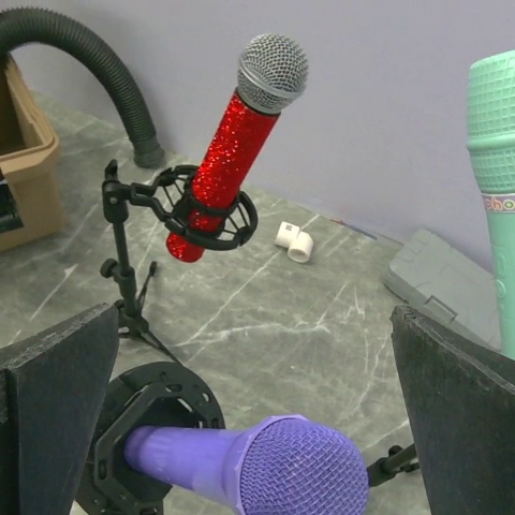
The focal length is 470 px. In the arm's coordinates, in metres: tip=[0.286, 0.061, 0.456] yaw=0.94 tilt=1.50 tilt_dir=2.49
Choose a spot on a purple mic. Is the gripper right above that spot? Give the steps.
Purple mic: at (282, 467)
Going straight down, the gripper lands at: (199, 510)
Gap right in the picture ~ 0.019 m
Gap up in the picture ~ -0.036 m (measured parallel to the ground, though from here the point appears above the landing spot)
Picture right, in the arm's axes = (cos(yaw), sin(yaw)) = (cos(0.94), sin(0.94)) = (0.590, 0.808)
Picture up, in the arm's axes = (-sin(yaw), cos(yaw)) = (-0.808, 0.590)
Move = gap right * picture right + gap up * picture up = 0.019 * (0.590, 0.808) + (-0.036) * (-0.808, 0.590) = (0.040, -0.006) m
Goal = tip + move = (0.286, 0.061) + (0.040, -0.006) = (0.326, 0.055) m
Distance to move = sqrt(0.040**2 + (-0.006)**2) = 0.040 m
Lined up (within 0.02 m)? 0.040 >= 0.02, so no
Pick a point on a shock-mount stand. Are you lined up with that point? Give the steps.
Shock-mount stand: at (120, 193)
Going straight down, the gripper lands at: (199, 510)
Gap right in the picture ~ -0.092 m
Gap up in the picture ~ 0.192 m
Picture right, in the arm's axes = (cos(yaw), sin(yaw)) = (cos(0.94), sin(0.94)) = (0.590, 0.808)
Picture up, in the arm's axes = (-sin(yaw), cos(yaw)) = (-0.808, 0.590)
Move = gap right * picture right + gap up * picture up = -0.092 * (0.590, 0.808) + 0.192 * (-0.808, 0.590) = (-0.209, 0.039) m
Goal = tip + move = (0.286, 0.061) + (-0.209, 0.039) = (0.077, 0.100) m
Distance to move = sqrt((-0.209)**2 + 0.039**2) = 0.213 m
Lined up (within 0.02 m)? 0.213 >= 0.02, so no
